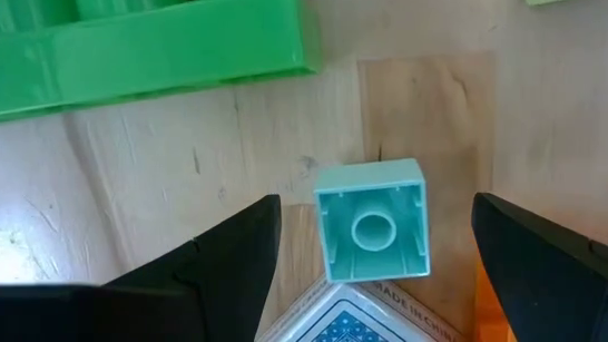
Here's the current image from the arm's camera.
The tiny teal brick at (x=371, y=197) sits 0.5cm from the gripper's fingertips.
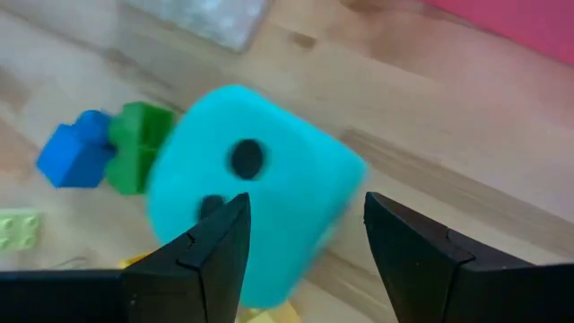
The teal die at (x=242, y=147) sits 3.8cm from the gripper's fingertips.
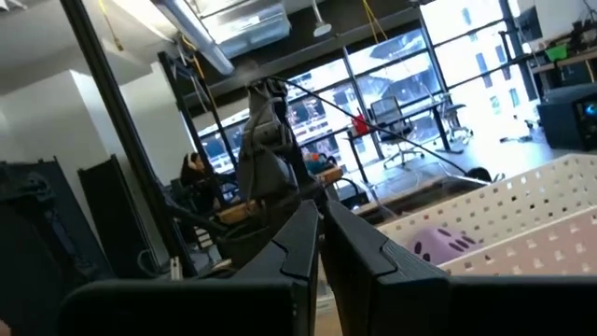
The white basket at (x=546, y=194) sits 44.1cm from the gripper's fingertips.
